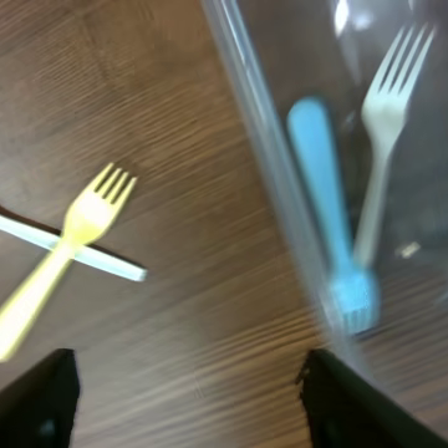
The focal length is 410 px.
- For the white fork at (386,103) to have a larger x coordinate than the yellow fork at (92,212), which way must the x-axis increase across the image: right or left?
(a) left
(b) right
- b
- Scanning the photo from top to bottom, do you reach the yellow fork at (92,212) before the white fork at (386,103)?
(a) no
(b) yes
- a
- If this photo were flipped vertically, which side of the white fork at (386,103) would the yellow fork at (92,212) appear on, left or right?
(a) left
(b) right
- a
